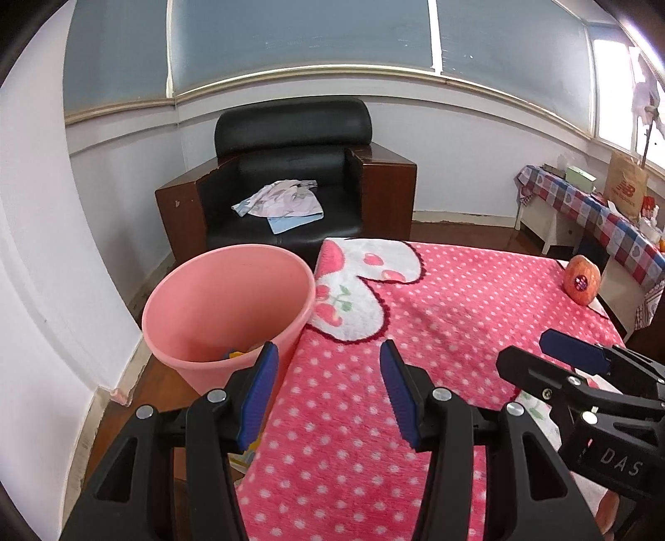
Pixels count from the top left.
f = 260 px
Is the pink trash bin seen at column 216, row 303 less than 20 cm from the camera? no
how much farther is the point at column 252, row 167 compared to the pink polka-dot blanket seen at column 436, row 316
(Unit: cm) around 83.6 cm
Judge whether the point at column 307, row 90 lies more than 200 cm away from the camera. no
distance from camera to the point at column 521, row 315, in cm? around 28.2 cm
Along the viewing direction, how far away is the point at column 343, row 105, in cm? around 109.2 cm
